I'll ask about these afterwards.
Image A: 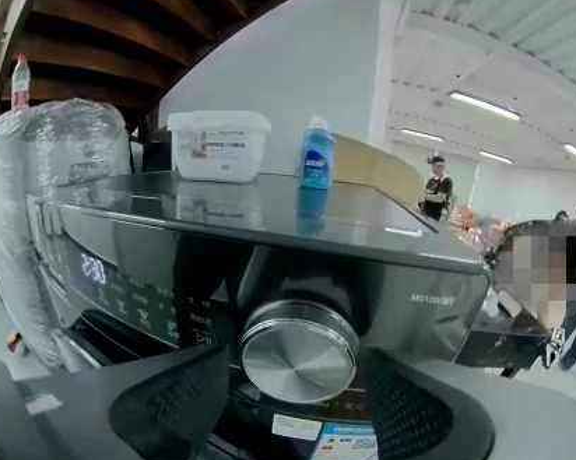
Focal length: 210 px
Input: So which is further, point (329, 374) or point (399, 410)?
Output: Point (329, 374).
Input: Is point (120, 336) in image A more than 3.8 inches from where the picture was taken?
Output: Yes.
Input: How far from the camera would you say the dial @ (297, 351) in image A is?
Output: 4 inches.
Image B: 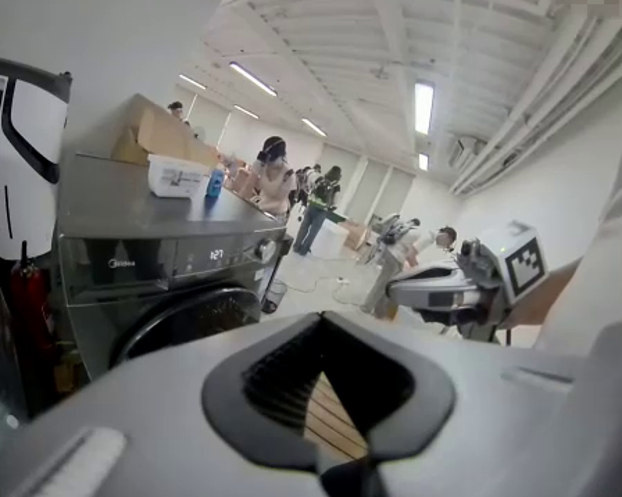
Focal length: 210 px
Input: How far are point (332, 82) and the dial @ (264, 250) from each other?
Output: 135 inches.
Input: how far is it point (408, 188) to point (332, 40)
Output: 137 inches.
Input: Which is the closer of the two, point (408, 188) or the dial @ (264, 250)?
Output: The dial @ (264, 250).
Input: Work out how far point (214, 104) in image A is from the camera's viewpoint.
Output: 58 inches.
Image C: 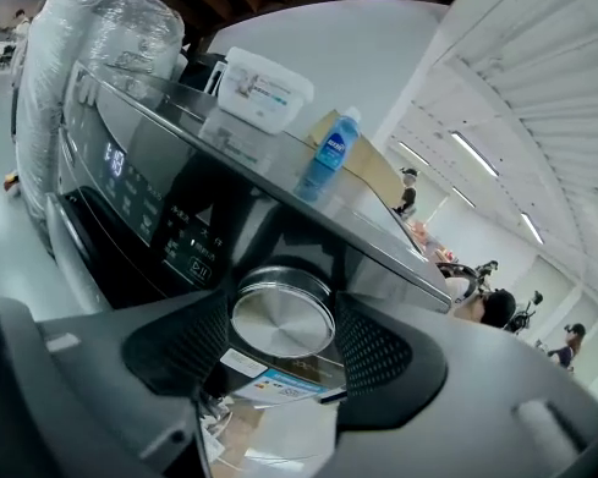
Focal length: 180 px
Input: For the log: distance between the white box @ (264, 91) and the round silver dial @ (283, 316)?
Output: 12 inches.
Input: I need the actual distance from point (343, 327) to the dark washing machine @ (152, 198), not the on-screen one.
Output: 6 inches.
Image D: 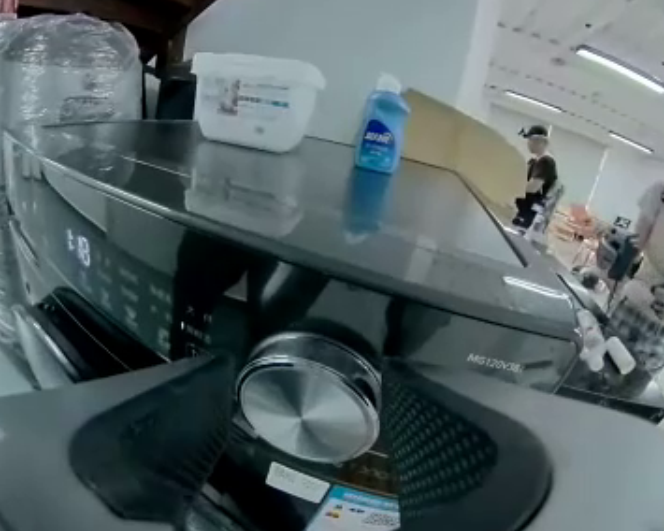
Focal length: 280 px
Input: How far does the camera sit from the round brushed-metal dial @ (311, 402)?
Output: 4 inches.
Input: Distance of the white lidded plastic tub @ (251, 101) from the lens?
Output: 11 inches.
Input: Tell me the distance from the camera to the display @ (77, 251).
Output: 6 inches.
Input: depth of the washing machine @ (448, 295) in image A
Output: 4 inches.
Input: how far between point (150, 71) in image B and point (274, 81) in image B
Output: 129 inches.
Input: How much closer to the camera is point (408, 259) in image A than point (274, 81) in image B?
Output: 128 inches.
